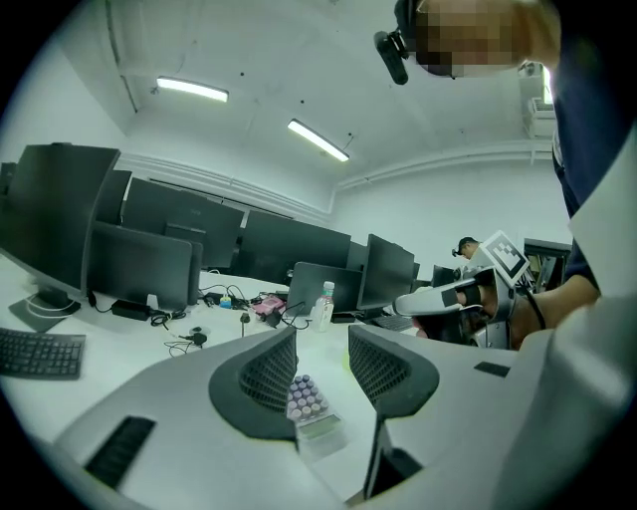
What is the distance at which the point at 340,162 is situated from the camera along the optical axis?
10.936 ft

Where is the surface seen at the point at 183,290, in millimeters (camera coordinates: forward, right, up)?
(393, -453, -127)

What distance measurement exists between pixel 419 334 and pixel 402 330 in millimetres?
640

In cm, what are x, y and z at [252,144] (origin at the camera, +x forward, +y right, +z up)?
(271.6, -146.8, 235.0)

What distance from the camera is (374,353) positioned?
0.233 feet

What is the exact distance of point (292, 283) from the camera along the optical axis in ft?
1.997

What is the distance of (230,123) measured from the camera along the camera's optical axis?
2281 mm

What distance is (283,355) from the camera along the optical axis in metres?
0.089

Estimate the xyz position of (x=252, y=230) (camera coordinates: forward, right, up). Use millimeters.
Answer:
(769, -364, 117)

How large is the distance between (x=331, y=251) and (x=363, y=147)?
117.66 inches

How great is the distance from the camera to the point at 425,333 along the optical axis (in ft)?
0.519

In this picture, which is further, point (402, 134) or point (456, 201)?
point (402, 134)

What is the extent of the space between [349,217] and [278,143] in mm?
2404

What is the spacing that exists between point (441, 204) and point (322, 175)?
9.284 ft

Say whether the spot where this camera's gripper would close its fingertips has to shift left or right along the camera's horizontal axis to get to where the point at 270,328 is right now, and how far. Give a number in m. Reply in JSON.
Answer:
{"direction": "left", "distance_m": 0.189}

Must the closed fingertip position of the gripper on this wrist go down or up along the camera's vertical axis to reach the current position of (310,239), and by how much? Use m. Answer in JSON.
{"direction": "up", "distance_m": 0.126}

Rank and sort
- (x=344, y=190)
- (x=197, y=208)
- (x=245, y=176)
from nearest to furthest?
(x=197, y=208) → (x=245, y=176) → (x=344, y=190)

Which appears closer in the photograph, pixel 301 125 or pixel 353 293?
pixel 353 293

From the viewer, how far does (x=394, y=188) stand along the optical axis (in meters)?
2.708

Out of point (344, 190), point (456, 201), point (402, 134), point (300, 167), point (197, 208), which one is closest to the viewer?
point (197, 208)

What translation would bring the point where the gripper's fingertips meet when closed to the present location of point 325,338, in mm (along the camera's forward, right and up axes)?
(410, 16, -270)

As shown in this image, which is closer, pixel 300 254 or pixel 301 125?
pixel 300 254

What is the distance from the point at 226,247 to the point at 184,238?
0.771 ft

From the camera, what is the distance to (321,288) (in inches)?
26.46

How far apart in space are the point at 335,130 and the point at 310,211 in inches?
74.33

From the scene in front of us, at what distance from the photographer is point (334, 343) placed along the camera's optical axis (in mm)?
498

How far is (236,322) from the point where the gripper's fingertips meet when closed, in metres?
0.479
